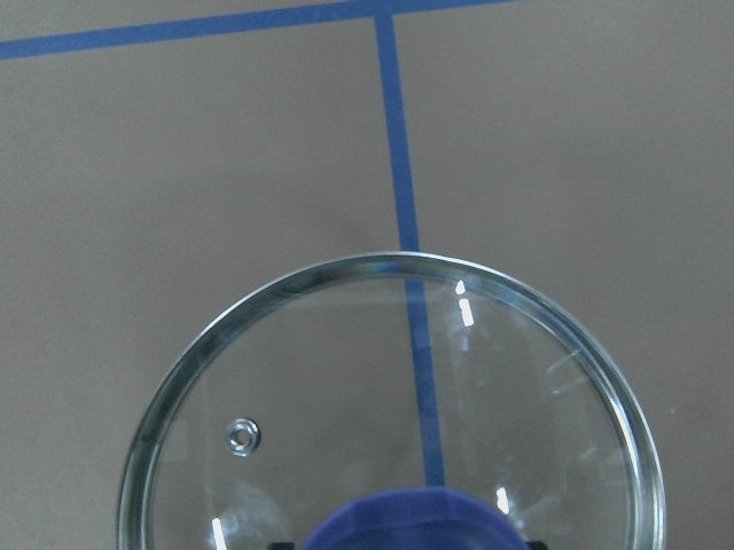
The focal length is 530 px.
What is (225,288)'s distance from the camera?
28.3 centimetres

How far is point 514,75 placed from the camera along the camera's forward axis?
0.924 ft

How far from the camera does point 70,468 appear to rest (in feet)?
0.93

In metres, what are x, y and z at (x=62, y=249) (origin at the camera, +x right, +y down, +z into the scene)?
(-0.163, -0.015, 0.285)

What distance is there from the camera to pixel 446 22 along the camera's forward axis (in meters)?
0.28

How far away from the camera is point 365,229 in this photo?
0.924 feet

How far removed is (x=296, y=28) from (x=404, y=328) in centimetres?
17.0

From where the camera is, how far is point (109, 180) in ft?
0.94

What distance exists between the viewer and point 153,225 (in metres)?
0.28

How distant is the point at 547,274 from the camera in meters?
0.28

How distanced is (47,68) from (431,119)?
0.21 m

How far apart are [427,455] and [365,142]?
0.17m

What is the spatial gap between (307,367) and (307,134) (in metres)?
0.12

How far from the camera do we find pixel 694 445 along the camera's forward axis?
27.6cm

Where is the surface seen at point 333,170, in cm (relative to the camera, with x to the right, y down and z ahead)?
(-1.8, -5.7, 28.2)

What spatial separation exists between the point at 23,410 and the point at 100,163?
0.457 feet

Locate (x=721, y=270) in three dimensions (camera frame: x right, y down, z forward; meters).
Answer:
(0.186, -0.003, 0.278)

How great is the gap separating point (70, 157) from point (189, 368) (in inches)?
6.59
